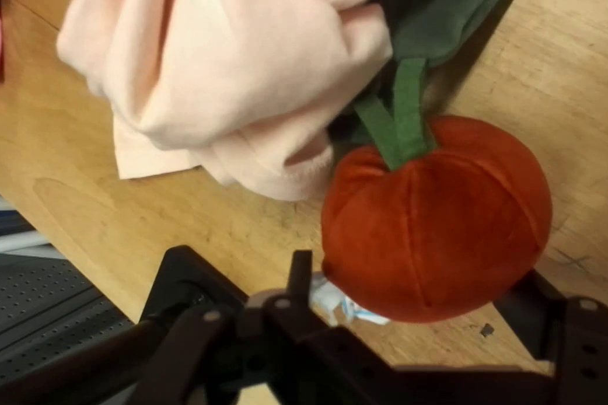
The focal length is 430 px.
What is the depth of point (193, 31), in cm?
12.7
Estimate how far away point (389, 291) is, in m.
0.13
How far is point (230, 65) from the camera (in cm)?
12.6
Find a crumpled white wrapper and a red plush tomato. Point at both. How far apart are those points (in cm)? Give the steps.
Crumpled white wrapper: pixel (330, 300), depth ≈ 22.3 cm
Red plush tomato: pixel (434, 234), depth ≈ 11.9 cm
Difference in the image plane ≈ 4.9 cm
Depth difference = 22.3 - 11.9 = 10.4 cm
Distance = sqrt(difference in the image plane^2 + depth difference^2) = sqrt(4.9^2 + 10.4^2) = 11.5 cm
